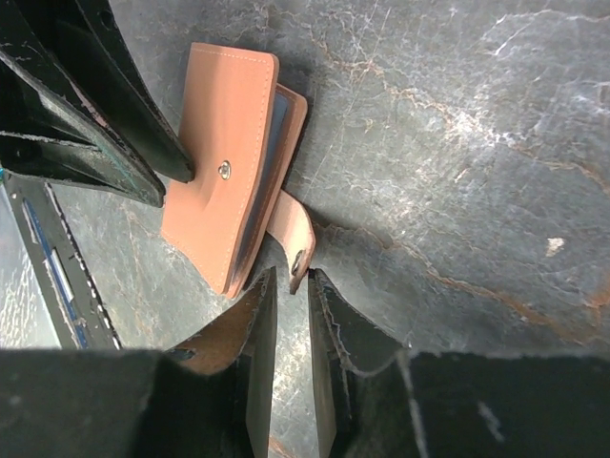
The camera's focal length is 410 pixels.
- Please report the distance between the lens and point column 403, row 315. Roughly is fine.
- I'd say 0.15 metres.
- How far apart, point to point, are point column 434, row 69 and point column 310, row 228? Roughly is fine.
- Around 0.07 metres.
- In the actual world, point column 378, row 283 is how far from point column 560, row 53? Roughly is fine.
- That's roughly 0.09 metres.
- Give me the difference in range between point column 22, row 340 and point column 434, row 69, the first being farther. Roughly is fine.
- 0.41 metres, approximately.
- Camera-to-point column 310, row 228 range? Roughly is fine.
- About 0.17 metres from the camera.
- Check if point column 560, row 53 is closer to camera than point column 378, row 283. Answer yes or no.
- Yes
- What is the direct line distance between point column 22, row 340 and point column 312, row 95? Roughly is fine.
- My estimate is 0.58 metres.
